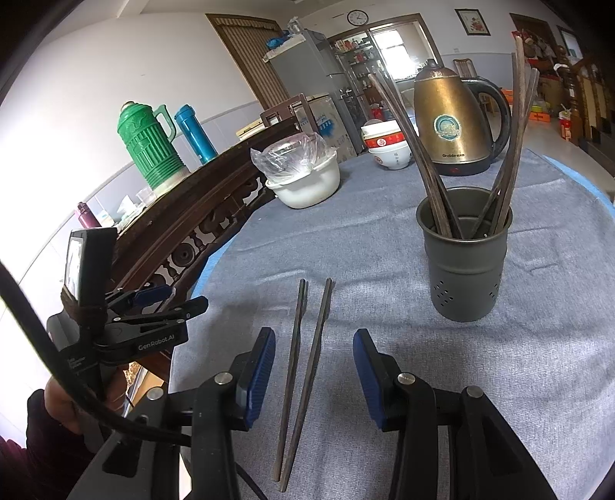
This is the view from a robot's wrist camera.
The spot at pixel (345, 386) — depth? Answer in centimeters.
The depth is 20.1 cm.
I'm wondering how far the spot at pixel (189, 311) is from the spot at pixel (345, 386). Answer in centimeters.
About 16.8 cm, straight-line.
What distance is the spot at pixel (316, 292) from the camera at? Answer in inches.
Close to 12.2 in.
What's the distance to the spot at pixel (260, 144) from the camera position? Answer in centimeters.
Around 70.2 cm.
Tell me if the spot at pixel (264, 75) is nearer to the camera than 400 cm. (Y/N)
Y
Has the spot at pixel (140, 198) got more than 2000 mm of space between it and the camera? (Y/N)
N
